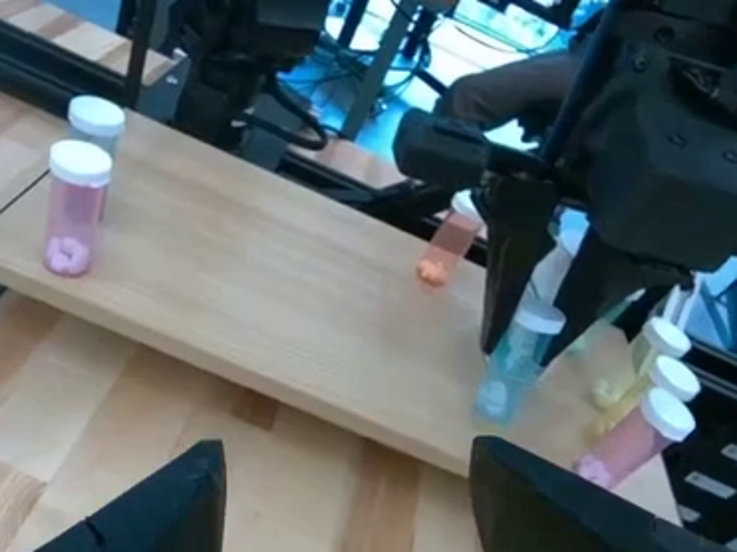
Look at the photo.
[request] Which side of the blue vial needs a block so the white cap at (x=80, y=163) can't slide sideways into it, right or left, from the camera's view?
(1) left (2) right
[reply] (1)
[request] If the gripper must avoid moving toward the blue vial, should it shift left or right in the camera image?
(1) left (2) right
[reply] (1)
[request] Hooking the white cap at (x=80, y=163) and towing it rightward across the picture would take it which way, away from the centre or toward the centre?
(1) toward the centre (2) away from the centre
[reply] (1)
